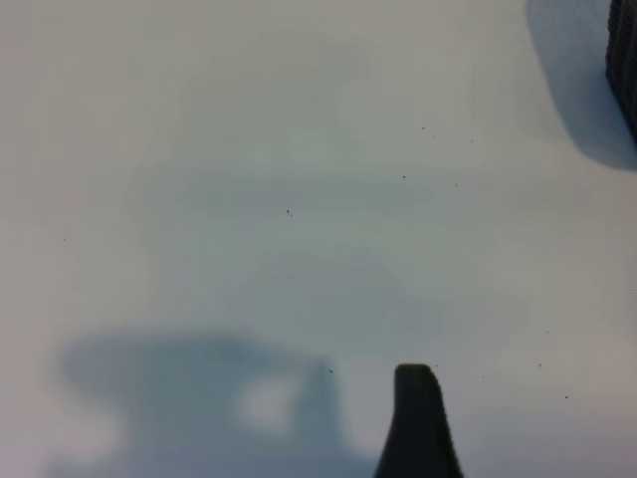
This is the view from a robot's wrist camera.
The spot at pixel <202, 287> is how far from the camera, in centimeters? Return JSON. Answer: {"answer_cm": 27.9}
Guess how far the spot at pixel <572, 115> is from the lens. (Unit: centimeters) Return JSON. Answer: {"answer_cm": 33.7}
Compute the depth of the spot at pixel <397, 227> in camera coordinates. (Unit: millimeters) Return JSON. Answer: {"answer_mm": 297}
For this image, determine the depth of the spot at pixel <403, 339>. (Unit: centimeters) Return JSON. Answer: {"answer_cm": 26.9}
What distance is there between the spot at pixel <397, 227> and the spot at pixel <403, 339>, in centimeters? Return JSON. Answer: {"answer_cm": 6.5}
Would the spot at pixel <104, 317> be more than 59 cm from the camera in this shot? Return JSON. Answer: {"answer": false}
